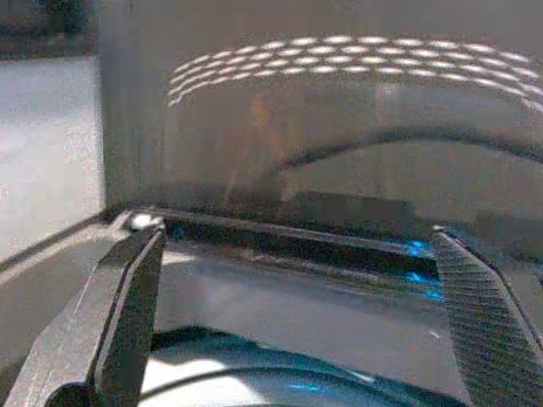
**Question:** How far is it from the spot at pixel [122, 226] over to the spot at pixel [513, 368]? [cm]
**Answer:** I get 37.9 cm.

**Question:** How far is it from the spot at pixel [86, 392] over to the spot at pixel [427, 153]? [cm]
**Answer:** I get 27.7 cm.

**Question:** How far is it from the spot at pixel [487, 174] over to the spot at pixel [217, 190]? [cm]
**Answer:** I get 20.6 cm.

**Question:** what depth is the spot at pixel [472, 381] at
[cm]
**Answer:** Looks like 9.7 cm.

